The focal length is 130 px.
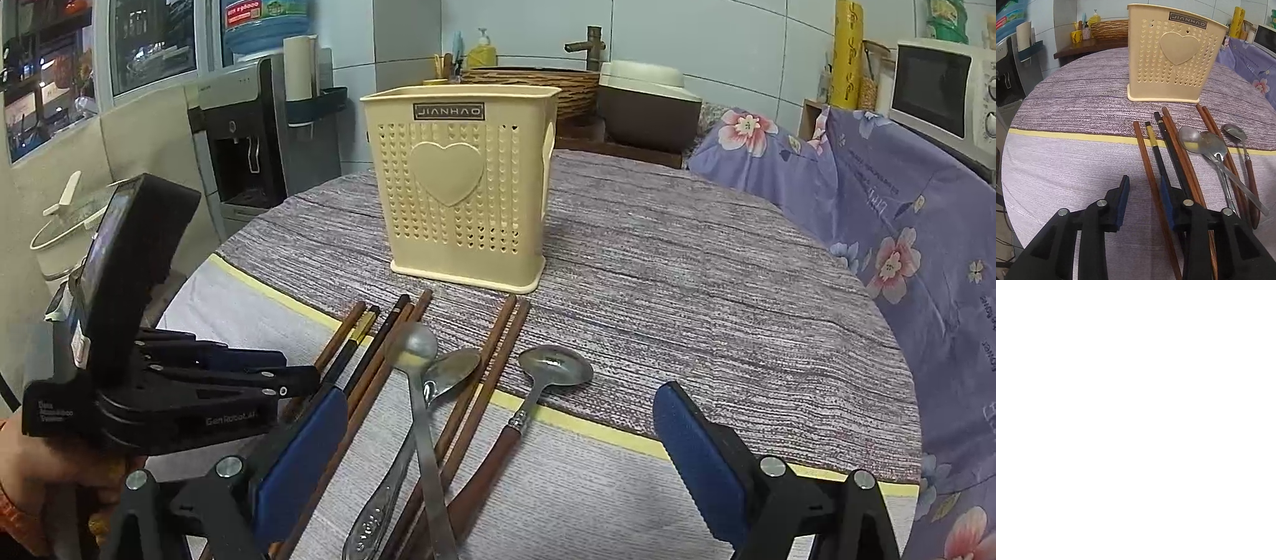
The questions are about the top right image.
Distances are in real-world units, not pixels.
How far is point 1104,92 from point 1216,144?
0.670 feet

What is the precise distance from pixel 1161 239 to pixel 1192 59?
225 mm

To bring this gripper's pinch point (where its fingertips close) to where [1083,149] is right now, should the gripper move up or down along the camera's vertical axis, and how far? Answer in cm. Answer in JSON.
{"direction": "up", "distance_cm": 2.8}

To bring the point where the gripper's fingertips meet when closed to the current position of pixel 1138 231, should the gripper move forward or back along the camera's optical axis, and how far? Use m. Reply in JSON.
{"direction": "back", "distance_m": 0.031}

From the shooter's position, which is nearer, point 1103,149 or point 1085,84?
point 1103,149

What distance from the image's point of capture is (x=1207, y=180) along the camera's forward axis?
12.9 cm

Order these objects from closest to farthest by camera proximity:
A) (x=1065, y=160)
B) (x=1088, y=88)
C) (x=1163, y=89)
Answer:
(x=1065, y=160)
(x=1163, y=89)
(x=1088, y=88)

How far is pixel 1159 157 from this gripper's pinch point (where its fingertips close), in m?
0.031

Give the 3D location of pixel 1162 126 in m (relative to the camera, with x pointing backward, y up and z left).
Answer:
(-0.171, 0.018, -0.035)

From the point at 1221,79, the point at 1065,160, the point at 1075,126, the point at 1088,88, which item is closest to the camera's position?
the point at 1065,160

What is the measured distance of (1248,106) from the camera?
0.238 metres

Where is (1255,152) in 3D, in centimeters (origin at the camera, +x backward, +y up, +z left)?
(-15.3, -1.9, -20.0)

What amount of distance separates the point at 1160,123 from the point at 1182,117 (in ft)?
0.145

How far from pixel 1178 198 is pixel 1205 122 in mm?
147

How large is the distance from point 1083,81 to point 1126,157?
220mm

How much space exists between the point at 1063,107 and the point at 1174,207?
0.719 feet

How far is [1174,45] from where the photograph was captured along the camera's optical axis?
0.135 meters

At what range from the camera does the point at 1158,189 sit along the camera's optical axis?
0.124 metres

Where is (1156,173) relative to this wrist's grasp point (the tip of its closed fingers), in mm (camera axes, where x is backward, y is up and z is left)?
(-7, 4, -13)

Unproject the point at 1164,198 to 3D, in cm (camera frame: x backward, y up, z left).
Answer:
(-9.4, -4.6, -2.2)

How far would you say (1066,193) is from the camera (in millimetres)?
117

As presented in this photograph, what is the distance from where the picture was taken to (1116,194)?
91 millimetres

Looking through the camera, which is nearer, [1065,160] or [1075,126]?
[1065,160]

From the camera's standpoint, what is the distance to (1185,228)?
0.062 metres

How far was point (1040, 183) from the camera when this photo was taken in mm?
120

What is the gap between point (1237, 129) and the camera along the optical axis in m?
0.167

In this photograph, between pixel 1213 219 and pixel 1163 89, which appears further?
pixel 1163 89
